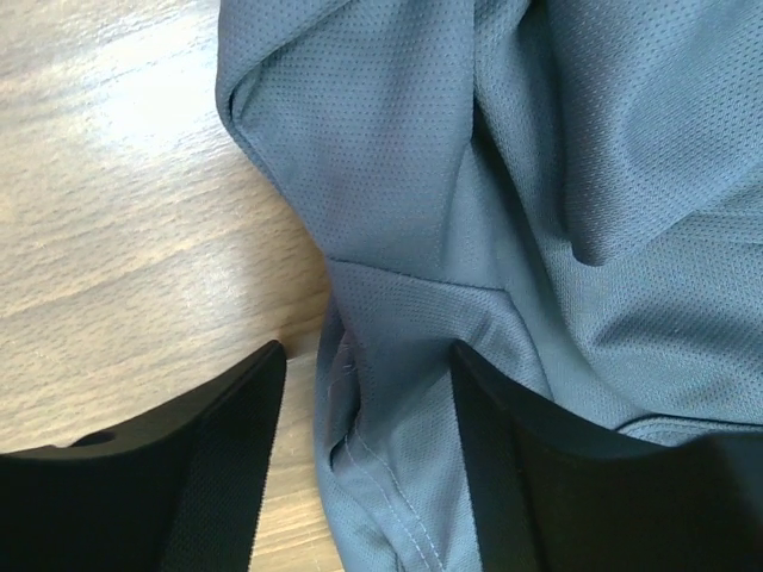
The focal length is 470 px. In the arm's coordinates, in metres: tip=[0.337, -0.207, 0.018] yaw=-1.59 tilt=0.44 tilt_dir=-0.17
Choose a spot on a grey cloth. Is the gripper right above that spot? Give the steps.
Grey cloth: at (522, 179)
Where the gripper would land: (364, 350)
Error right in the image ≈ 0.040 m
Error up in the image ≈ 0.057 m
Image right, in the arm's axes = (cos(yaw), sin(yaw)) = (cos(-1.59), sin(-1.59)) = (-0.019, -1.000)
Image up, in the arm's axes = (-sin(yaw), cos(yaw)) = (1.000, -0.019)
Move = error right × image right + error up × image up = 0.040 × (-0.019, -1.000) + 0.057 × (1.000, -0.019) = (0.056, -0.041) m
Goal = tip + move = (0.337, -0.207) + (0.056, -0.041) = (0.393, -0.248) m
Distance to move = √(0.056² + (-0.041)²) = 0.069 m
Lined up (within 0.02 m)? 0.069 ≥ 0.02, so no
